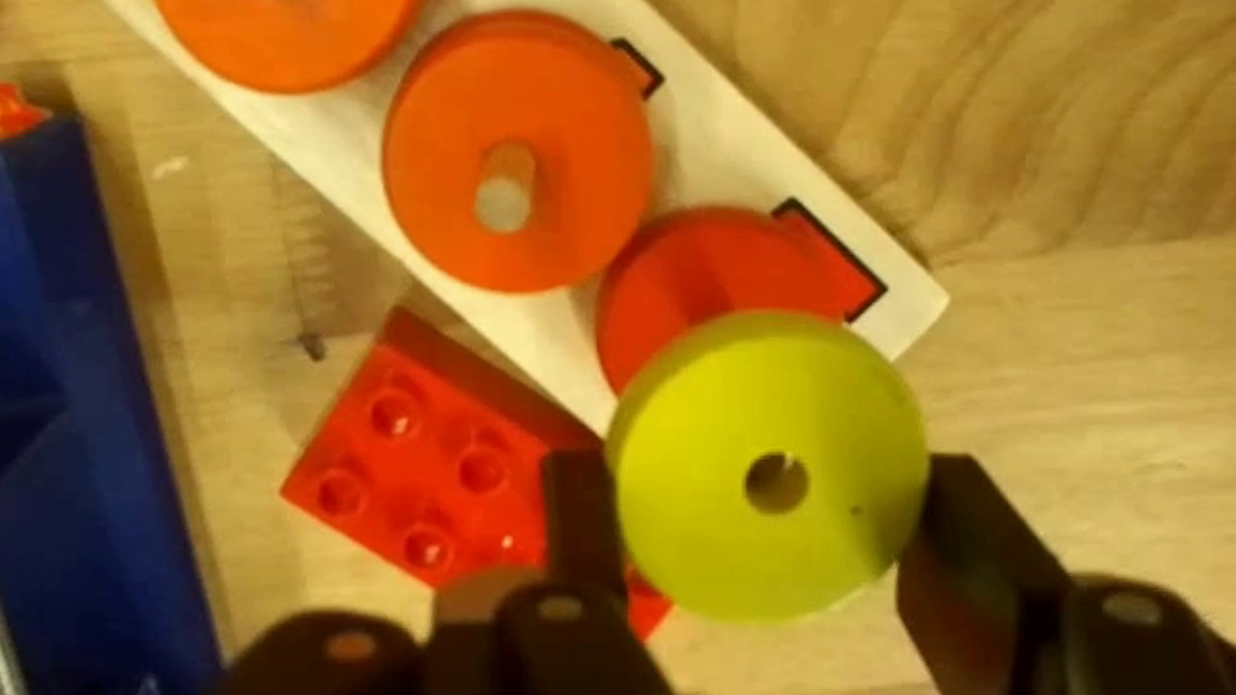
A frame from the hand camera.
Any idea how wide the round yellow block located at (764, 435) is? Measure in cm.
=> 3.5cm.
